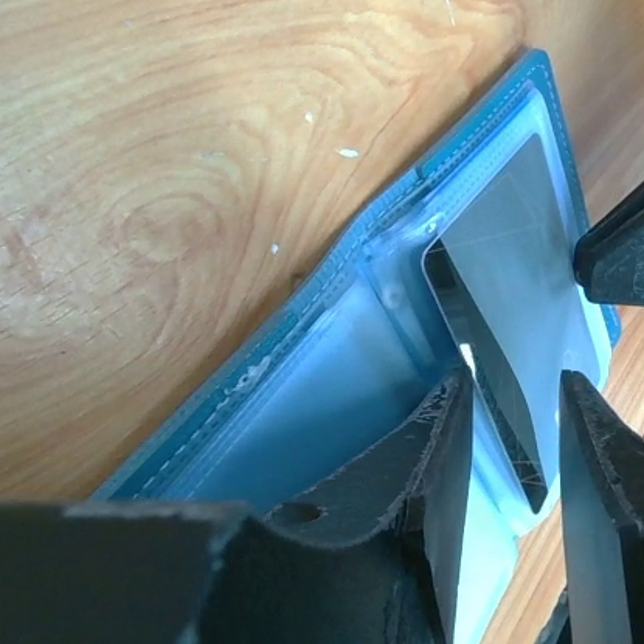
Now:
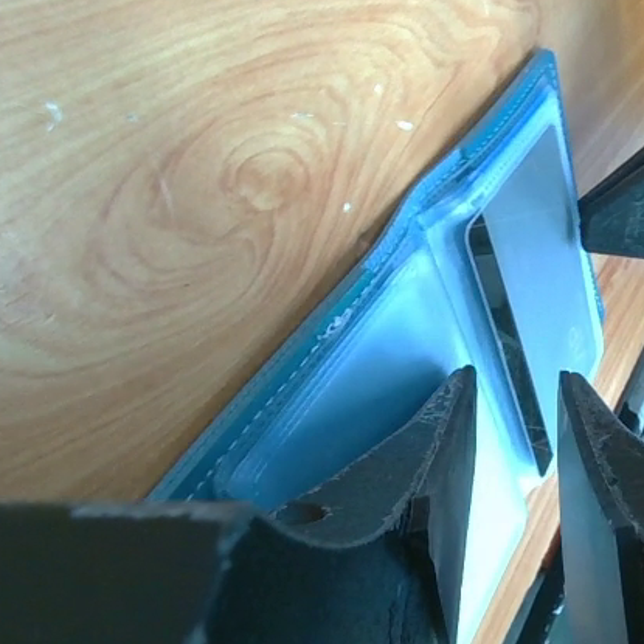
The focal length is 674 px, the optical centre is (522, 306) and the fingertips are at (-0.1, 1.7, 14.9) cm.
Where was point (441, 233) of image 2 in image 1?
[392, 261]
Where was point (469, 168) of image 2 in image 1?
[427, 188]
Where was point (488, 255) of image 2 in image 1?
[454, 282]
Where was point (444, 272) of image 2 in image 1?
[395, 304]
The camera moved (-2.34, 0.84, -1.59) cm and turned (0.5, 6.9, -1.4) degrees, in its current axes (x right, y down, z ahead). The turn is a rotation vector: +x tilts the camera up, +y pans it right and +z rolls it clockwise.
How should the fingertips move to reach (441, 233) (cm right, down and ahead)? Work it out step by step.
In image 1: (392, 261)
Lens distortion: small
With the camera's turn undone = (392, 261) rotated by (-0.5, -6.9, 1.4) degrees = (307, 261)
Parallax in x = 307 - 441 = -134 px
Pixels from centre = 307 - 522 = -215 px
Depth = (focal length * move right - pixels from centre * move ahead) / parallax = (674 * (-2.34) - (-215) * (-1.59)) / (-134) = (-1577.16 - 341.85) / (-134) = -1919.01 / (-134) = 14.3 cm
Right of the camera = (x - centre x) * depth / focal length = (441 - 522) * 14.3 / 674 = -1.7 cm
Down from the camera = (y - centre y) * depth / focal length = (233 - 306) * 14.3 / 674 = -1.5 cm
From the fingertips = (right, down, depth) - fingertips = (-1.7, -1.5, 14.3) - (-0.1, 1.7, 14.9) = (-1.6, -3.2, -0.6) cm
Is that point where the fingertips would close? no
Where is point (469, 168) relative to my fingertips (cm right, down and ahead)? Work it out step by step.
In image 1: (427, 188)
Lens distortion: small
With the camera's turn undone = (427, 188) rotated by (-0.5, -6.9, 1.4) degrees = (346, 188)
Parallax in x = 346 - 469 = -123 px
Pixels from centre = 346 - 522 = -176 px
Depth = (focal length * move right - pixels from centre * move ahead) / parallax = (674 * (-2.34) - (-176) * (-1.59)) / (-123) = (-1577.16 - 279.84) / (-123) = -1857 / (-123) = 15.1 cm
Right of the camera = (x - centre x) * depth / focal length = (469 - 522) * 15.1 / 674 = -1.2 cm
Down from the camera = (y - centre y) * depth / focal length = (168 - 306) * 15.1 / 674 = -3.1 cm
From the fingertips = (right, down, depth) - fingertips = (-1.2, -3.1, 15.1) - (-0.1, 1.7, 14.9) = (-1.1, -4.8, 0.2) cm
Is that point where the fingertips would close? no
